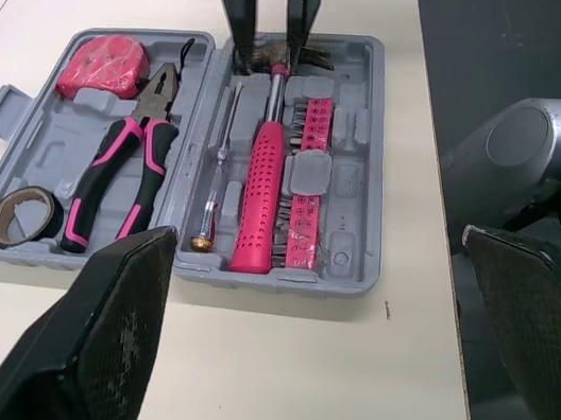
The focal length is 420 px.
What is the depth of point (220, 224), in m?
0.250
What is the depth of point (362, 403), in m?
0.206
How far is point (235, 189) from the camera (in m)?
0.258
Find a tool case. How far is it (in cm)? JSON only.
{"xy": [52, 132], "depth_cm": 29.9}
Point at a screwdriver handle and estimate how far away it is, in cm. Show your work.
Position in the image: (122, 137)
Edges: (64, 250), (132, 119)
Apparent size = sqrt((132 - 64)^2 + (250 - 119)^2) = 148 px
Physical size ≈ 9.6 cm
Distance = focal length * physical size / apparent size = 420 * 9.6 / 148 = 27.2 cm
